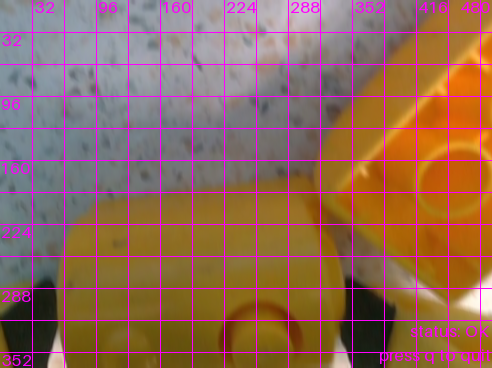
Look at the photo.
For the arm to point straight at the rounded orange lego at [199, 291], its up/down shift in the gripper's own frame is 2.6 cm up.
